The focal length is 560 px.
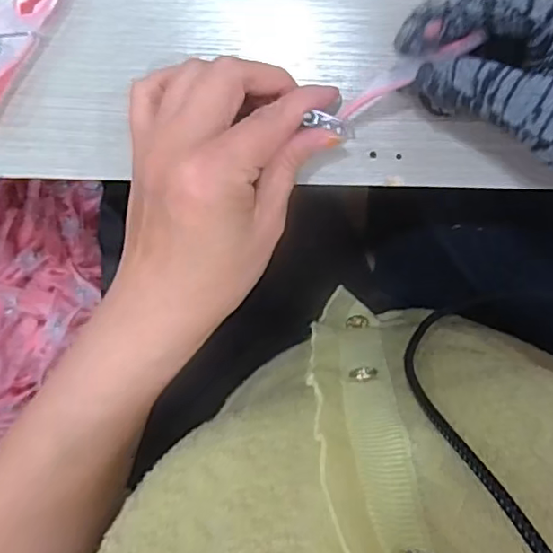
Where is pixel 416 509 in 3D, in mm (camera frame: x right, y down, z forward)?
(53, 84, 212)

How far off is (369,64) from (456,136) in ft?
0.189

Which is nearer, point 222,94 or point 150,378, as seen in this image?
point 222,94

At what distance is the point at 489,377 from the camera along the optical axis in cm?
26.0

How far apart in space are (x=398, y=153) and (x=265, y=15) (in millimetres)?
96

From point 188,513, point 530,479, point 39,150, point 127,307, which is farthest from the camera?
point 39,150

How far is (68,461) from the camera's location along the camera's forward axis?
300mm

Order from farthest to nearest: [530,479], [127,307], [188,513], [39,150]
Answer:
[39,150]
[127,307]
[188,513]
[530,479]

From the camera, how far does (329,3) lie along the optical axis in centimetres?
26.6

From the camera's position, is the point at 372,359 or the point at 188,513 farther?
the point at 372,359

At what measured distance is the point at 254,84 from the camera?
9.66 inches

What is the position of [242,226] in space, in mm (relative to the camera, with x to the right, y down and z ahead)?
(-12, -23, 242)

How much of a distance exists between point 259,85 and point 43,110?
113 millimetres

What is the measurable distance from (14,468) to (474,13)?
0.292m

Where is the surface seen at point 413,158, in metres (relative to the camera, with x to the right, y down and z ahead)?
(0.071, -0.061, 0.274)

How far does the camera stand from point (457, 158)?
270 millimetres

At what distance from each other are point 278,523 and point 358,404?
0.067 m

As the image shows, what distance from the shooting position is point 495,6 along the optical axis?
0.654 ft

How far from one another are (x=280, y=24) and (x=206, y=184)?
10.5 centimetres

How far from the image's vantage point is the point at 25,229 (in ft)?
2.339

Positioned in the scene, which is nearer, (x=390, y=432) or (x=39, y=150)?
(x=390, y=432)

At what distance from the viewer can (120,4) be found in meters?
0.278

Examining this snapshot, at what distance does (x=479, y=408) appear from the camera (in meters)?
0.240
